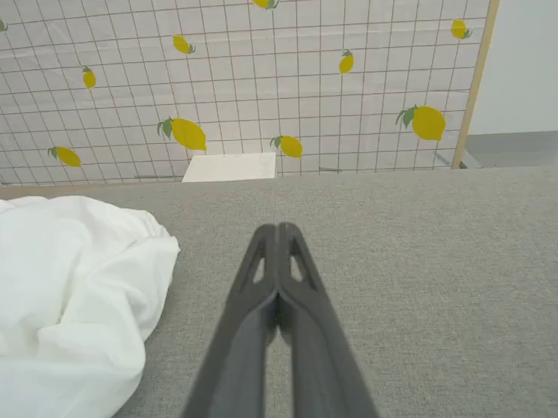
### So how far away from us is the point at (x=271, y=201) in this picture, in mm? No need to be exact.
395mm

### So how far away from us is the point at (x=529, y=295) in this picture, in mm? No need to be exact.
271mm

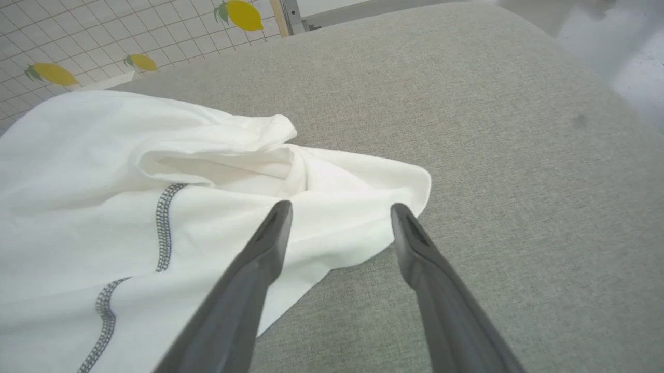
### So how far away from us is the point at (x=463, y=157) in this picture, in mm? No need to be exact.
194mm

### So how far away from us is the point at (x=544, y=172) in this picture, in mm? No need to be exact.
184mm

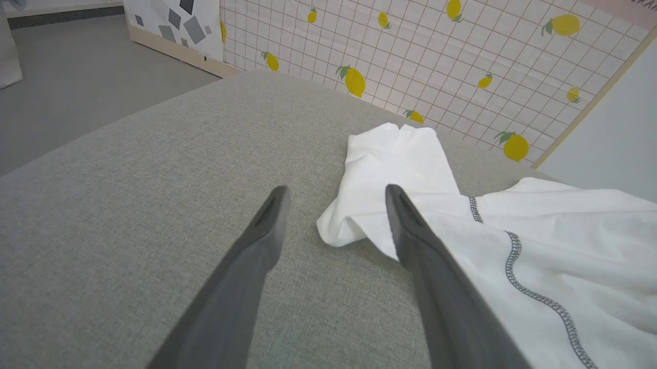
### So how far away from us is the point at (x=55, y=195) in this picture, in mm? No need to be exact.
179mm

### So how far away from us is the point at (x=410, y=24) in this picture, in mm? No need to be exact.
755mm

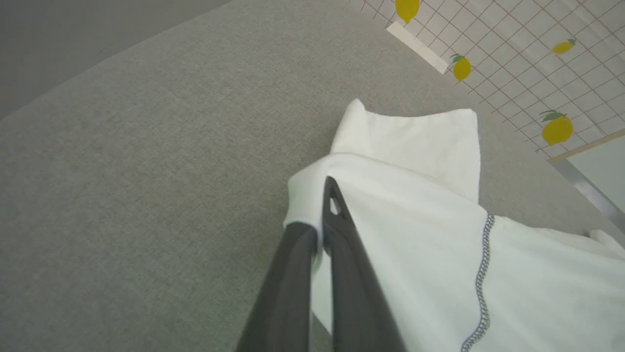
### So how far away from us is the point at (x=152, y=339) in this picture, in mm? No need to be exact.
130mm

### So how far away from us is the point at (x=317, y=113) in this picture, in mm? No need to be exact.
229mm

